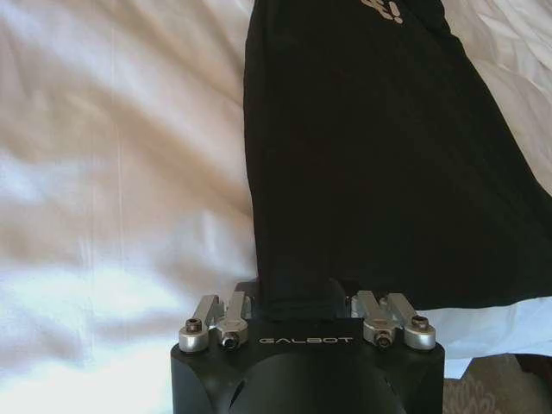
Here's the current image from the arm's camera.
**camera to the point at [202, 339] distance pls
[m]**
About 0.129 metres

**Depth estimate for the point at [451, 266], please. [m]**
About 0.313 metres

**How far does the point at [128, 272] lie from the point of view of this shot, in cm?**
About 17.6 centimetres

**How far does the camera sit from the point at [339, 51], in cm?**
About 37.7 centimetres

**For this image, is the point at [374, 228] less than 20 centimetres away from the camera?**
No

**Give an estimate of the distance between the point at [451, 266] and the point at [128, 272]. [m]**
About 0.275 metres

